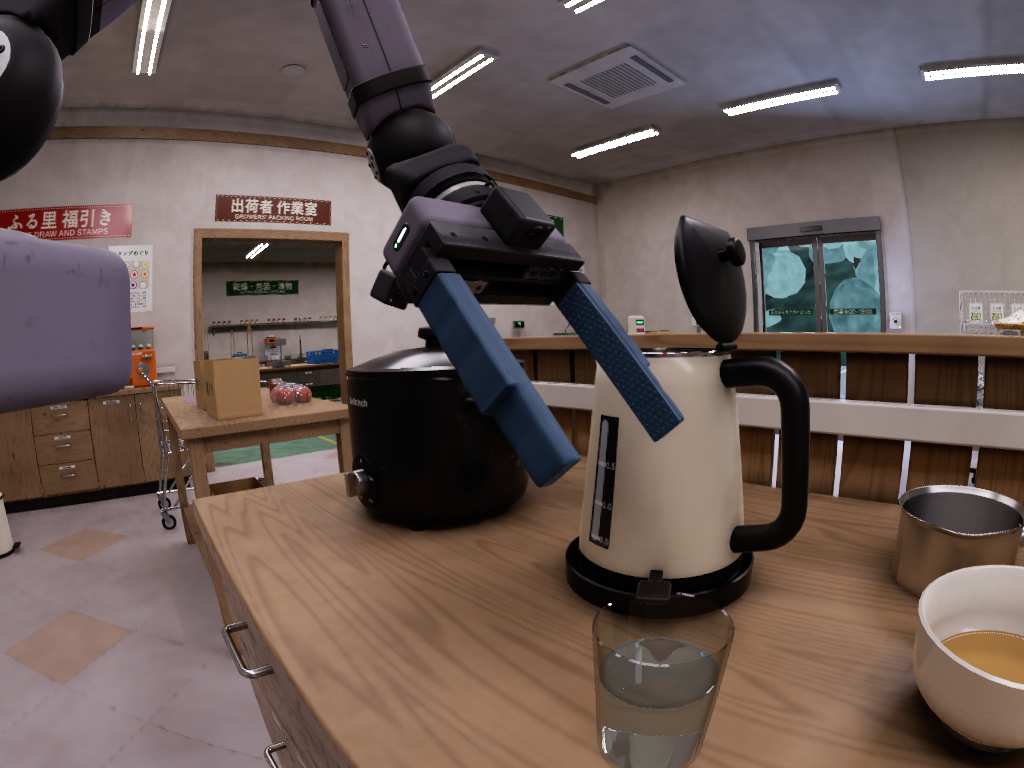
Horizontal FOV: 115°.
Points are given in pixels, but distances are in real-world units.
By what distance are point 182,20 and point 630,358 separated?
12.885ft

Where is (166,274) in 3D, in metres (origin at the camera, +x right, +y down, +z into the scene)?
(-3.039, -0.963, 3.724)

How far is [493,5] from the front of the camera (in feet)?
9.335

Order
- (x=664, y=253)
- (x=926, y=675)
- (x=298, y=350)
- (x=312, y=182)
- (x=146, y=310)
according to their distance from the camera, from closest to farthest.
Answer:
1. (x=926, y=675)
2. (x=146, y=310)
3. (x=312, y=182)
4. (x=664, y=253)
5. (x=298, y=350)

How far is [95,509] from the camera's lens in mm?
2845

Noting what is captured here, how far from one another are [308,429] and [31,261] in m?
1.630

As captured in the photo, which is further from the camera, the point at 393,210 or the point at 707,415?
the point at 393,210

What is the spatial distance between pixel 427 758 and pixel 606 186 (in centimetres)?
793.4

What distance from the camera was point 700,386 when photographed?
378 mm

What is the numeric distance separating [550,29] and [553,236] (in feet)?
12.500

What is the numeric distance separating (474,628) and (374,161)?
0.374 m

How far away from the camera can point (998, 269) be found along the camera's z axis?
350.2 cm

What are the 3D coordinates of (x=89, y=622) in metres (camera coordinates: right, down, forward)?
(-1.794, 1.013, 1.480)

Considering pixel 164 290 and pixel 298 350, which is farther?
pixel 298 350

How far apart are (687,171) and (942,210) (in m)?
3.421

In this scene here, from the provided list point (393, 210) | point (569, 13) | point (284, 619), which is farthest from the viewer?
point (393, 210)

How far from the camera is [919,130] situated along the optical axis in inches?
153.21

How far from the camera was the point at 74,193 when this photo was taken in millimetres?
3042

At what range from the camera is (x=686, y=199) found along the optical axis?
250.29 inches

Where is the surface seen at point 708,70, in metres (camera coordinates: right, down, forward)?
(1.720, -2.745, 3.673)

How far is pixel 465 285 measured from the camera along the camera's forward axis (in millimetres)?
267

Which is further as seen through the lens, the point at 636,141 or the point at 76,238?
the point at 636,141

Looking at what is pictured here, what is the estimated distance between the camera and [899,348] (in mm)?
503
